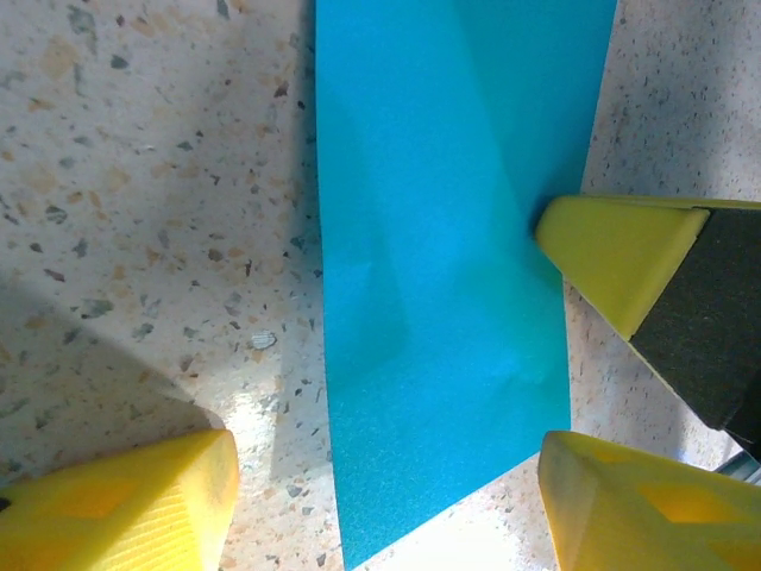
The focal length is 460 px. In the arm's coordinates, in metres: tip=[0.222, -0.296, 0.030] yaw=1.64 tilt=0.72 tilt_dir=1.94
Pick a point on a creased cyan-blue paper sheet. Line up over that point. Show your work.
Creased cyan-blue paper sheet: at (456, 104)
Going straight down, the gripper lands at: (338, 418)
Gap right in the picture: about 0.035 m
Gap up in the picture: about 0.070 m
Picture right, in the arm's axes = (cos(yaw), sin(yaw)) = (cos(1.64), sin(1.64)) = (-0.069, 0.998)
Picture up, in the arm's axes = (-sin(yaw), cos(yaw)) = (-0.998, -0.069)
Move = gap right * picture right + gap up * picture up = 0.035 * (-0.069, 0.998) + 0.070 * (-0.998, -0.069) = (-0.072, 0.030) m
New position = tip + move = (0.222, -0.296) + (-0.072, 0.030) = (0.150, -0.266) m
Distance to move = sqrt((-0.072)^2 + 0.030^2) = 0.078 m
Lined up already (within 0.02 m)? 0.078 >= 0.02, so no
